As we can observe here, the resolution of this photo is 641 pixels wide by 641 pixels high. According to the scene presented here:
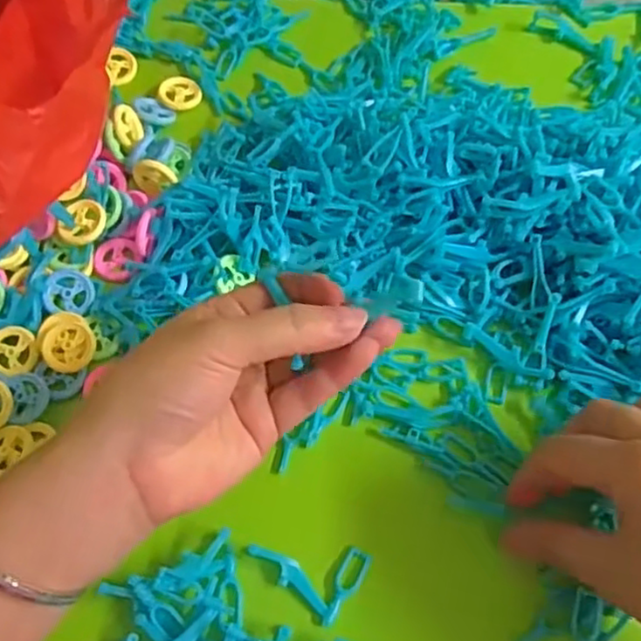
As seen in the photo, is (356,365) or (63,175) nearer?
(356,365)

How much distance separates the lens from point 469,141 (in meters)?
0.408

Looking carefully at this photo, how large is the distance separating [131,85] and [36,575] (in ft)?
1.160

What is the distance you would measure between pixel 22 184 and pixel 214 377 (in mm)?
157

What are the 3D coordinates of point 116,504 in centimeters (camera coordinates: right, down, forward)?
(-7.7, 6.9, 24.6)

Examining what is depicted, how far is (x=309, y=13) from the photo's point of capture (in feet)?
1.638

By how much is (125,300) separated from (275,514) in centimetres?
14.9

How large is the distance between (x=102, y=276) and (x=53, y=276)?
0.095 feet

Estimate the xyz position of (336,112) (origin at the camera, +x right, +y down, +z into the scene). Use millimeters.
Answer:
(10, -132, 436)

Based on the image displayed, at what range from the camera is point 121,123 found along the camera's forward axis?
16.74 inches

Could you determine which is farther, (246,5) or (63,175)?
(246,5)

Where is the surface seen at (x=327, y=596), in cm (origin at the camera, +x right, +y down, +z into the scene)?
(0.3, 13.1, 31.3)

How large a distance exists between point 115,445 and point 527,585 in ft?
0.657

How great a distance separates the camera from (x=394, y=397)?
0.365 metres

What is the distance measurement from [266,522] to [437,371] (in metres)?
0.123

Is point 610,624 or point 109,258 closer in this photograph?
point 610,624

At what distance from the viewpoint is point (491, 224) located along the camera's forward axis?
0.392 m

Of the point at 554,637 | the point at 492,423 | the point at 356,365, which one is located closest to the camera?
the point at 356,365

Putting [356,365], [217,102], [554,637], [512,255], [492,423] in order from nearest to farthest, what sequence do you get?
[356,365]
[554,637]
[492,423]
[512,255]
[217,102]

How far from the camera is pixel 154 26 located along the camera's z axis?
496 mm

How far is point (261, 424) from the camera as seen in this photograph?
11.20 inches

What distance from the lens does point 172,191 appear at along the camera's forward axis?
39.7 cm

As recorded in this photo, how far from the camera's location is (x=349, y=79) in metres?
0.463
